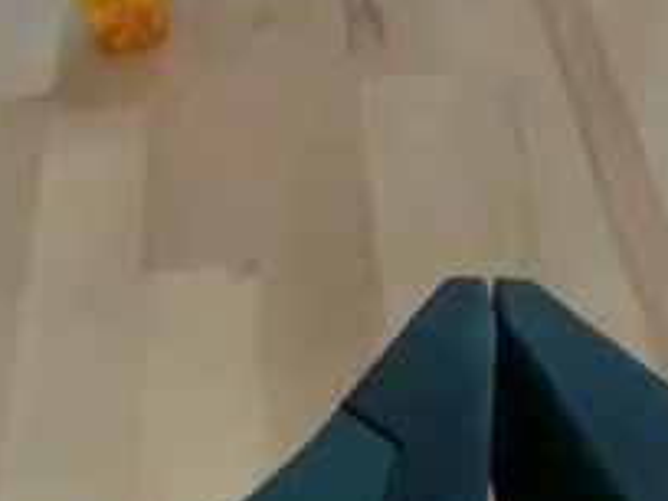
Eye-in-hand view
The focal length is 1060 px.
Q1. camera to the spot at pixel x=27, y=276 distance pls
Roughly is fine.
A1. About 17 inches

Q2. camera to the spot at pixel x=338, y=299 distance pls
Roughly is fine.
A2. About 16 inches

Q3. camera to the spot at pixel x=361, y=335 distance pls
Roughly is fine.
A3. About 16 inches

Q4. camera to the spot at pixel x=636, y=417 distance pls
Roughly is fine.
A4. About 3 inches

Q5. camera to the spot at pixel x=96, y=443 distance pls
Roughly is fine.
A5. About 15 inches

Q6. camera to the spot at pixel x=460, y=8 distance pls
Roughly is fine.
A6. About 20 inches

